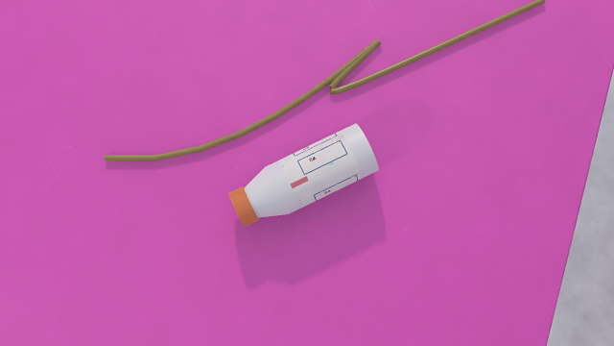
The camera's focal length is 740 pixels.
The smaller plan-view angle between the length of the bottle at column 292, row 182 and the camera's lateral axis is 26°.
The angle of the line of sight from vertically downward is 6°.
